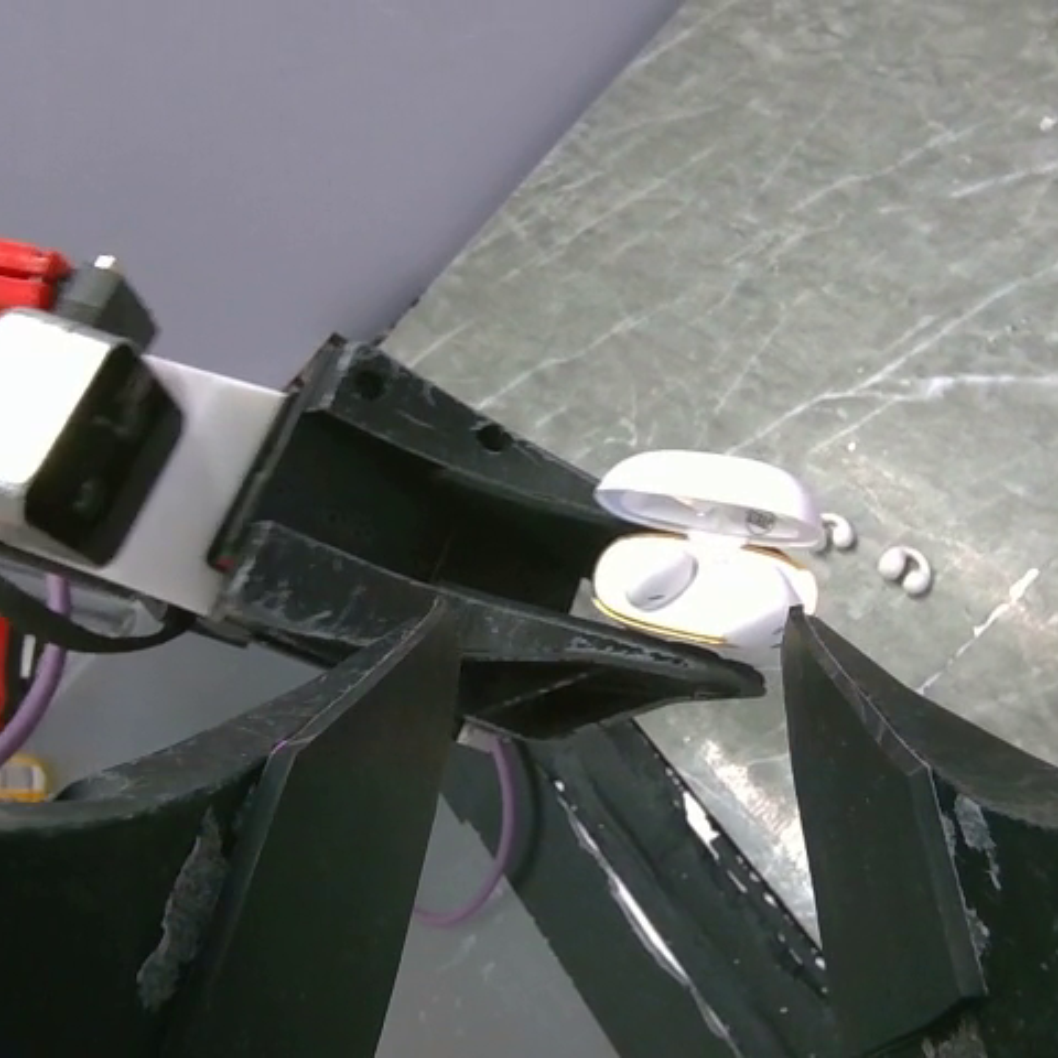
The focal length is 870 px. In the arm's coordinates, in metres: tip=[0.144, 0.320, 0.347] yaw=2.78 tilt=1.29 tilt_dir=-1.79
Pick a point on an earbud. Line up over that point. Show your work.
Earbud: pixel (666, 571)
Where the gripper would land: (746, 695)
Error right in the picture ≈ -0.008 m
Error up in the picture ≈ 0.025 m
Picture right, in the arm's axes = (cos(yaw), sin(yaw)) = (cos(2.78), sin(2.78)) = (-0.935, 0.354)
Picture up, in the arm's axes = (-sin(yaw), cos(yaw)) = (-0.354, -0.935)
Move = error right · picture right + error up · picture up = -0.008 · (-0.935, 0.354) + 0.025 · (-0.354, -0.935) = (-0.001, -0.026) m
Goal = tip + move = (0.144, 0.320) + (-0.001, -0.026) = (0.143, 0.294) m
Length of the move = √((-0.001)² + (-0.026)²) = 0.026 m
Lined up before moving (within 0.02 m)? 0.026 ≥ 0.02, so no
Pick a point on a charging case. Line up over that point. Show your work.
Charging case: pixel (726, 512)
Where the gripper would land: (746, 695)
Error right in the picture ≈ 0.007 m (measured parallel to the ground, though from here the point appears left of the landing spot)
Error up in the picture ≈ 0.035 m
Picture right, in the arm's axes = (cos(yaw), sin(yaw)) = (cos(2.78), sin(2.78)) = (-0.935, 0.354)
Picture up, in the arm's axes = (-sin(yaw), cos(yaw)) = (-0.354, -0.935)
Move = error right · picture right + error up · picture up = 0.007 · (-0.935, 0.354) + 0.035 · (-0.354, -0.935) = (-0.019, -0.030) m
Goal = tip + move = (0.144, 0.320) + (-0.019, -0.030) = (0.125, 0.290) m
Length of the move = √((-0.019)² + (-0.030)²) = 0.036 m
Lined up before moving (within 0.02 m)? 0.036 ≥ 0.02, so no
